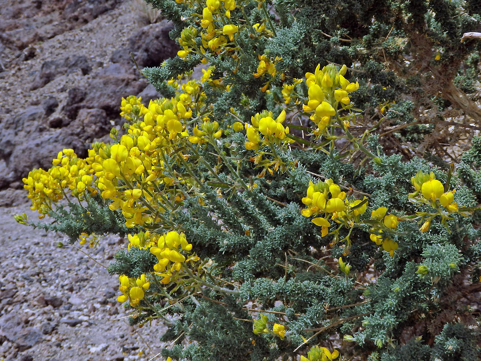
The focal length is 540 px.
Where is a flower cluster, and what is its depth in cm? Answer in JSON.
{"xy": [58, 181], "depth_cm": 44.0}
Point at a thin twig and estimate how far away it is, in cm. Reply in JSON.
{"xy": [328, 327], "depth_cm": 29.6}
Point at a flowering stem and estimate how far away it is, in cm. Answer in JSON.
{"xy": [210, 284], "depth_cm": 30.4}
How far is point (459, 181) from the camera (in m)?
0.298
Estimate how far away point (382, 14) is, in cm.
34.8
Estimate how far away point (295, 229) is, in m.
0.308
